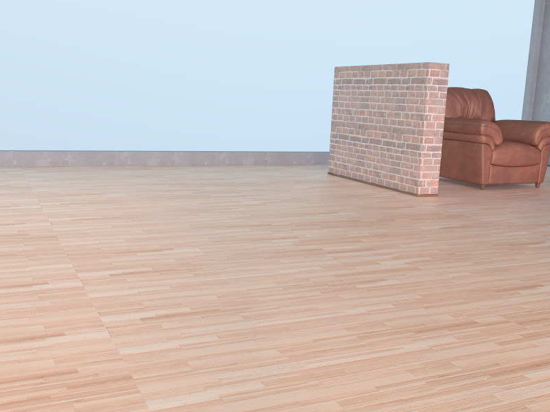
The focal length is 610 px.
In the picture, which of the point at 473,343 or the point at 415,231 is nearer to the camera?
the point at 473,343

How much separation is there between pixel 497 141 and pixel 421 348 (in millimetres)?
4044

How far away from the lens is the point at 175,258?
8.99 ft

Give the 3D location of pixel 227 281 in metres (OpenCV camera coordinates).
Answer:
(-0.19, 0.30, 2.43)

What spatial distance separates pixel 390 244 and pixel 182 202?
1572 millimetres

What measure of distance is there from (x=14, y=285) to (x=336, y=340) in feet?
4.00

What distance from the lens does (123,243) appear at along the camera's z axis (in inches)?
117

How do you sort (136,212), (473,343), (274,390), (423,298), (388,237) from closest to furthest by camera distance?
(274,390), (473,343), (423,298), (388,237), (136,212)

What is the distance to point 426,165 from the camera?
4.90 m

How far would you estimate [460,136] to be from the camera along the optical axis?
18.4ft

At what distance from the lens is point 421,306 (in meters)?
2.26

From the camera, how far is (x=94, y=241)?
2.98 m

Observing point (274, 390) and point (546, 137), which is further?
point (546, 137)

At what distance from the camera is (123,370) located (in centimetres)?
162

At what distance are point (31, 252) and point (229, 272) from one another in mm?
916

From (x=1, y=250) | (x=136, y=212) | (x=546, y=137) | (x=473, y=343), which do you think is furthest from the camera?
(x=546, y=137)

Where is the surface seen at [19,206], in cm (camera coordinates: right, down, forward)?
(-157, 0, 375)

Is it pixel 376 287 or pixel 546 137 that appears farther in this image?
pixel 546 137

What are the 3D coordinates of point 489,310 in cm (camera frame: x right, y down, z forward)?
(78, 38, 225)

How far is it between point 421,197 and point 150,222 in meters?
2.35

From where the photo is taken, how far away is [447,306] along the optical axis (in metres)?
2.27

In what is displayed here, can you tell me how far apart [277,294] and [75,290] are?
744 mm

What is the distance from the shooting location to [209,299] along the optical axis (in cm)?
222
